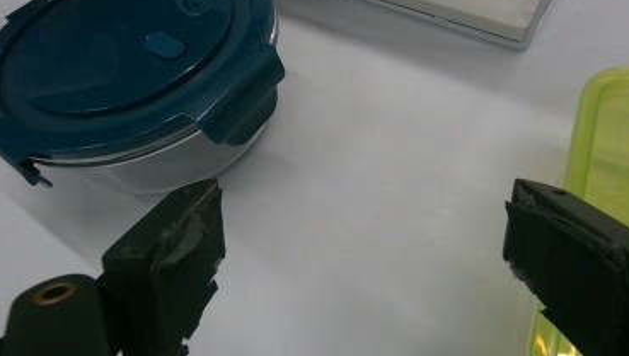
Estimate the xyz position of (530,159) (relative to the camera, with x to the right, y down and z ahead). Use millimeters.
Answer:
(117, -10, 194)

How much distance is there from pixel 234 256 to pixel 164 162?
2.34 inches

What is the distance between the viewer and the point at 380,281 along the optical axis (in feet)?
0.571

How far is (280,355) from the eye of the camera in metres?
0.164

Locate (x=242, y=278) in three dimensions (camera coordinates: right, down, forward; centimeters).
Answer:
(-3.5, 5.0, 18.5)

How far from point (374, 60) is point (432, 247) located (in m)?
0.135

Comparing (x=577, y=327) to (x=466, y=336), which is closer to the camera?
(x=577, y=327)

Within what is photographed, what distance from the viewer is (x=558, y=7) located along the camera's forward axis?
0.251 m

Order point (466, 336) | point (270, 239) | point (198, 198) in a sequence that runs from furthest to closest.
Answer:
point (270, 239)
point (466, 336)
point (198, 198)

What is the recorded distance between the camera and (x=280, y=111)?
238 millimetres

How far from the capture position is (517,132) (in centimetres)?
20.4

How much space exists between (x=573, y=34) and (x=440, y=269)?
0.189m

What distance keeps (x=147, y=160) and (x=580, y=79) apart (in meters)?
0.245

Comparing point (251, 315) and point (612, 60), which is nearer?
point (251, 315)

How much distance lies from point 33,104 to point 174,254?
0.457 feet

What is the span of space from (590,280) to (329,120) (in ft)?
0.578

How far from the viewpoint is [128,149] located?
0.488ft

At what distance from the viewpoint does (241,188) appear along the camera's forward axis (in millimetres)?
212

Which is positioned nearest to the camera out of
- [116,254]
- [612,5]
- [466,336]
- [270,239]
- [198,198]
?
[116,254]

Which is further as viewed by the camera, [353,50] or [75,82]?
[353,50]

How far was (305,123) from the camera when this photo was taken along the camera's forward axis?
230 mm

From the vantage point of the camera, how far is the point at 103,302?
2.64 inches

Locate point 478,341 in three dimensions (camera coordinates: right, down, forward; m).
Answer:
(0.070, 0.070, 0.155)
